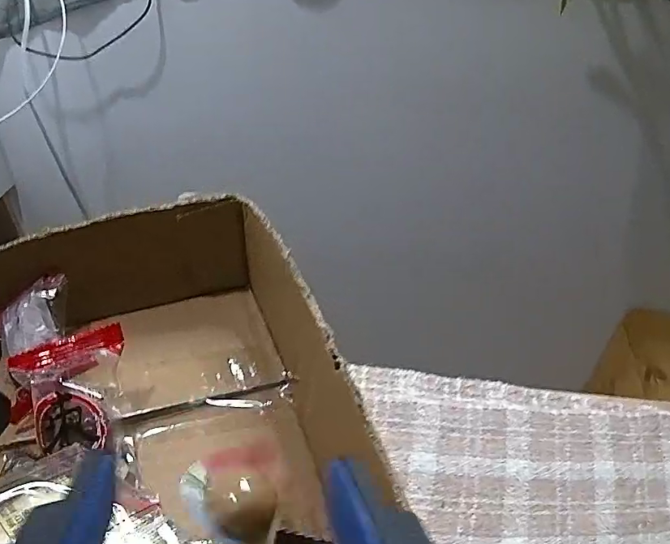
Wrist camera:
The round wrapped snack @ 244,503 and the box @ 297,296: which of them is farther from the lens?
the box

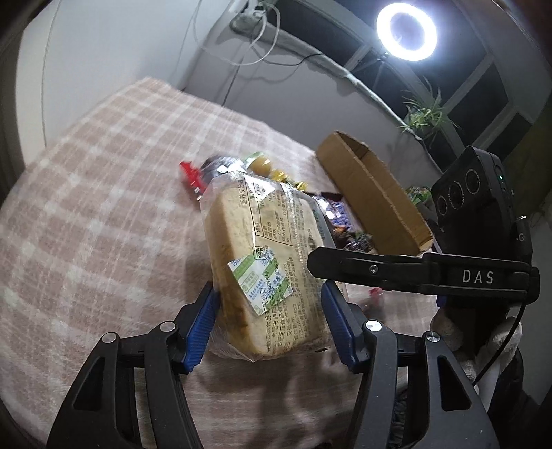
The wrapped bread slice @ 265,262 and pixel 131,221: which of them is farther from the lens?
pixel 131,221

